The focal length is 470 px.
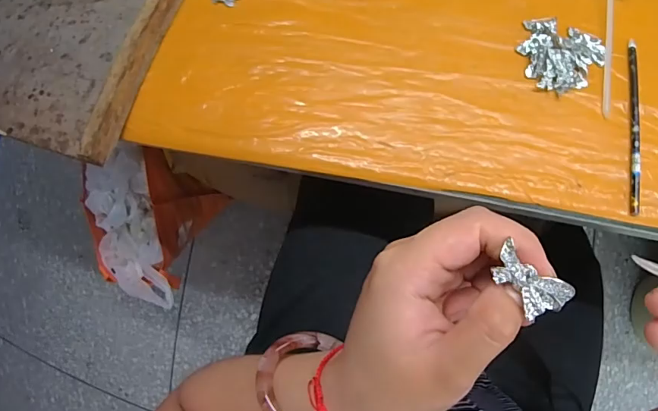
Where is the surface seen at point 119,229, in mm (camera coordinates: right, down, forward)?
(-379, 40, 775)

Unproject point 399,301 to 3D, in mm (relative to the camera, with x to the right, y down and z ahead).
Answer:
(24, 34, 163)

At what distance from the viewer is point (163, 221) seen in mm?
770

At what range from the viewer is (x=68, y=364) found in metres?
1.16

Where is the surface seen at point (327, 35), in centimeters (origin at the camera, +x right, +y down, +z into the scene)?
(-0.6, -14.6, 38.6)

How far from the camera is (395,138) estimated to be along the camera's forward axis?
0.36m

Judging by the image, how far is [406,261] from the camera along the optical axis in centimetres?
16.3

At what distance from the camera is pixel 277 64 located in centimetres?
38.8

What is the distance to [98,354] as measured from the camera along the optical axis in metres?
1.16

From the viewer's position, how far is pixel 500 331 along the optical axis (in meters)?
0.14

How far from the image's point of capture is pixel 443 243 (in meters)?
0.16

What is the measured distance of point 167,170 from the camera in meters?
0.81
